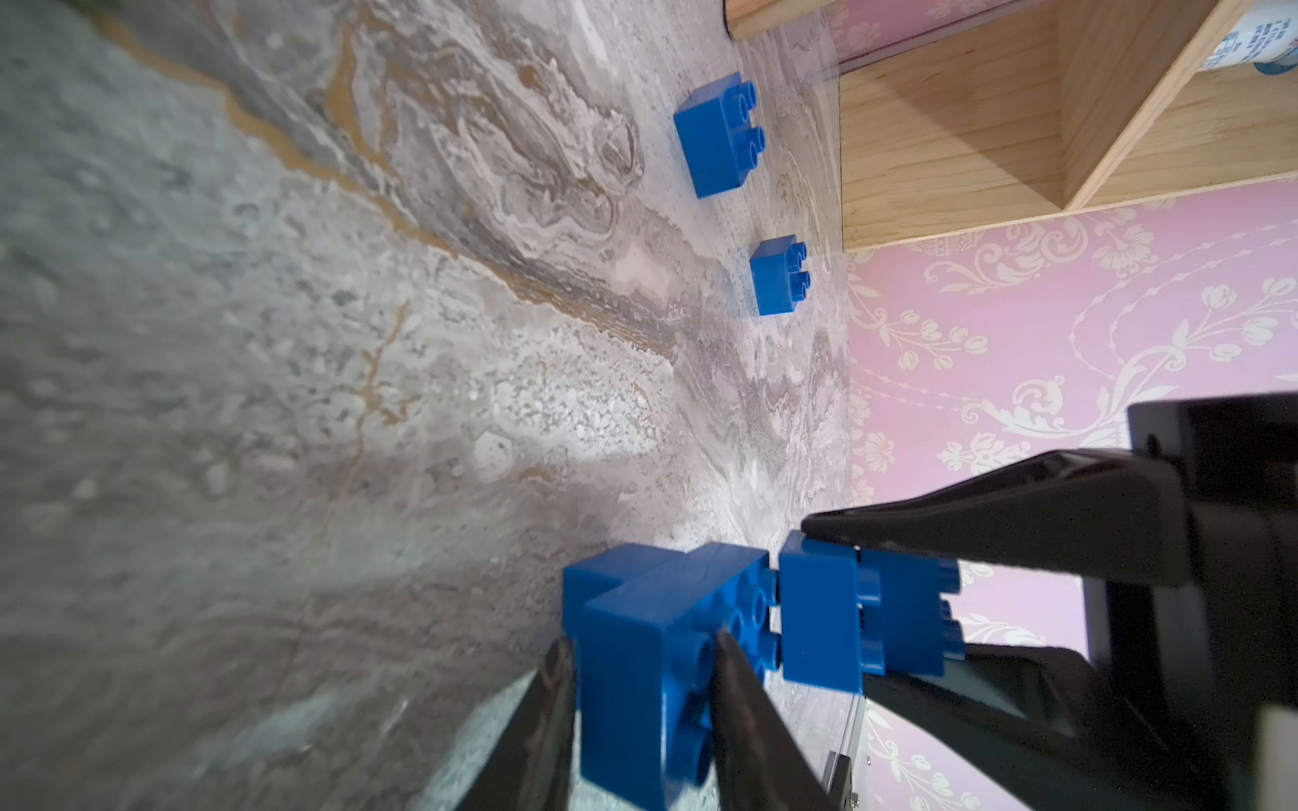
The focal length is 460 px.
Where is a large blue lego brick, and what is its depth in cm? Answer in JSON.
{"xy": [723, 144], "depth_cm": 17.4}
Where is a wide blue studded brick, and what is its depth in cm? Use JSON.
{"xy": [646, 649], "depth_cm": 8.3}
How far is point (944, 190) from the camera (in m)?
0.50
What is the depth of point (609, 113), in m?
0.14
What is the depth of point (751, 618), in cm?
11.5
